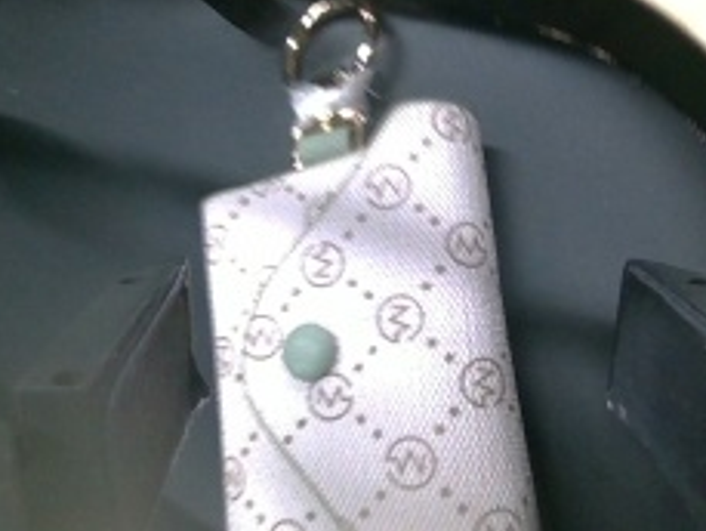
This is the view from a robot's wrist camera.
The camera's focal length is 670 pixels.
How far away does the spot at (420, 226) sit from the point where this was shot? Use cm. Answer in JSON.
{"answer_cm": 12.1}
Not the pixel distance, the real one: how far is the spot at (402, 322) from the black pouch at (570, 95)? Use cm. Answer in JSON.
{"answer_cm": null}
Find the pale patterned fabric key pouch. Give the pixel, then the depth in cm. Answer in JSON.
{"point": [371, 402], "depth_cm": 11.7}
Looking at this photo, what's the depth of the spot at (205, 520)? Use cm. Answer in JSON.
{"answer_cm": 15.5}
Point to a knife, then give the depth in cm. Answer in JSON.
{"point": null, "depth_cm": null}
